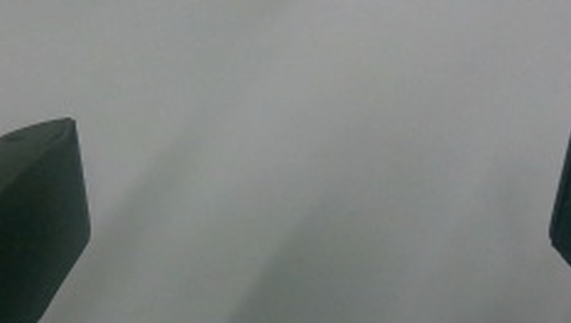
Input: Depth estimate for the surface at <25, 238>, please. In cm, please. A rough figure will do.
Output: Close to 8 cm.
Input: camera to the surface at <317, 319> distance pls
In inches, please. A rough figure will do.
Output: Approximately 5 in.
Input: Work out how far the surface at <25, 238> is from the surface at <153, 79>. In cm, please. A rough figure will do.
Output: About 10 cm apart.
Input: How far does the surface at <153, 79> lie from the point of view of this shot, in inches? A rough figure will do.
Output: 7 in from the camera.
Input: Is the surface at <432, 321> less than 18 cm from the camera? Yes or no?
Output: yes
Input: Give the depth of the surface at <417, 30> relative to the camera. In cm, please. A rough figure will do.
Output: About 16 cm from the camera.
